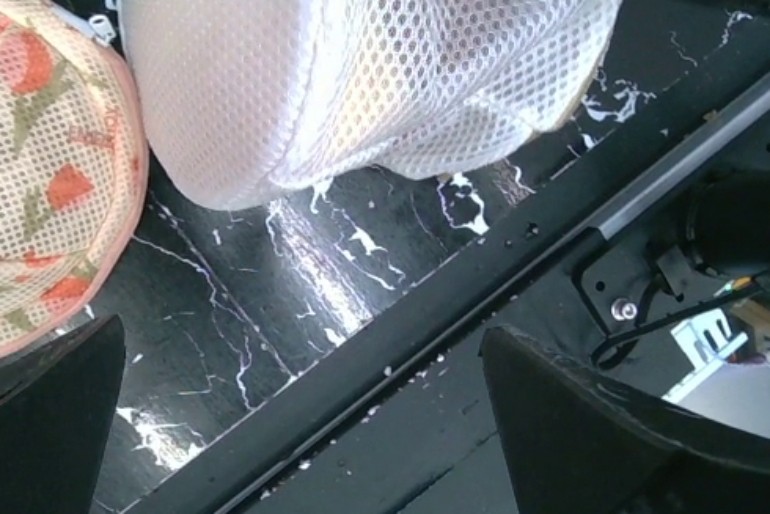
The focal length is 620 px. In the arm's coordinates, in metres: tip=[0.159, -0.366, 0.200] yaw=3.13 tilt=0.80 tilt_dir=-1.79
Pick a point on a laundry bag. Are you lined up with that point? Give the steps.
Laundry bag: at (321, 24)
Spot straight below the gripper: (238, 261)
Error right in the picture ≈ 0.012 m
Error up in the picture ≈ 0.086 m
Picture right, in the arm's axes = (cos(yaw), sin(yaw)) = (cos(3.13), sin(3.13)) = (-1.000, 0.012)
Picture up, in the arm's axes = (-sin(yaw), cos(yaw)) = (-0.012, -1.000)
Move = error right * picture right + error up * picture up = 0.012 * (-1.000, 0.012) + 0.086 * (-0.012, -1.000) = (-0.013, -0.086) m
Goal = tip + move = (0.159, -0.366) + (-0.013, -0.086) = (0.146, -0.452) m
Length of the move = sqrt((-0.013)^2 + (-0.086)^2) = 0.087 m
Lined up (within 0.02 m)? 0.087 >= 0.02, so no
